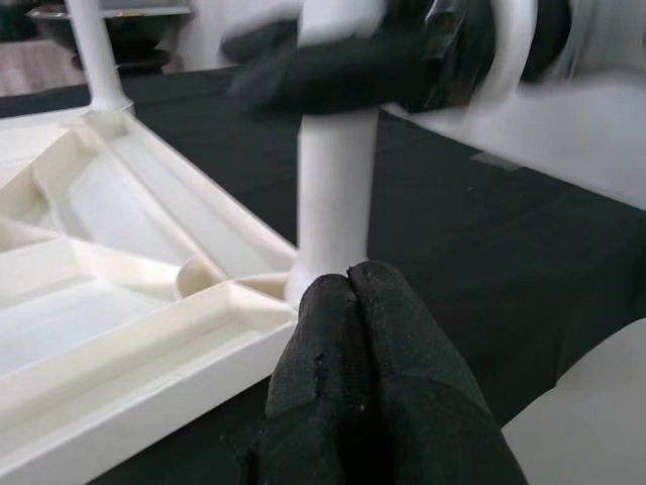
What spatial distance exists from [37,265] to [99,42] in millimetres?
338

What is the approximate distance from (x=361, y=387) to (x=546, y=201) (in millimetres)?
429

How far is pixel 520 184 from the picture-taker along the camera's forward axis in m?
0.454

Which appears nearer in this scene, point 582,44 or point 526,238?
point 582,44

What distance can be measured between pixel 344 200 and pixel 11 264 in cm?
21.3

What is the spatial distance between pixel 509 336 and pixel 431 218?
14.8 cm

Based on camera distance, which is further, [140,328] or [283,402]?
[140,328]

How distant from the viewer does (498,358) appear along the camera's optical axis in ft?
0.811

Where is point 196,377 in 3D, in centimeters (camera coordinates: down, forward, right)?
(6.1, 17.8, -5.6)

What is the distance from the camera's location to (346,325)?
0.230 ft

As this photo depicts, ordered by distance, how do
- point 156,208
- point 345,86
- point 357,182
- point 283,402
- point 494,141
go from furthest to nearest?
point 494,141, point 156,208, point 357,182, point 345,86, point 283,402

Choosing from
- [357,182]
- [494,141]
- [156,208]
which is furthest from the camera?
[494,141]

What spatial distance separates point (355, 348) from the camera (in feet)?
0.218

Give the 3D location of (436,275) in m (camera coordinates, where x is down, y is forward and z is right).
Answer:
(0.029, 0.311, 0.084)

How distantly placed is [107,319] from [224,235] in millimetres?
103

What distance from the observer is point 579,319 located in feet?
0.916

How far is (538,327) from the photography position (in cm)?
26.9

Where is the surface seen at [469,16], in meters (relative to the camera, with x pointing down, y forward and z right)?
(-0.076, 0.140, 0.050)

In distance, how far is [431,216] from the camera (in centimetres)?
38.6

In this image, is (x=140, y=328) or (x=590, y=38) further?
(x=140, y=328)

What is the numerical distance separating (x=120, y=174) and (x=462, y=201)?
344 mm

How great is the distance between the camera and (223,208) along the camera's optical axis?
33.7 cm

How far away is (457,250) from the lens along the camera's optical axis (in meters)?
0.340
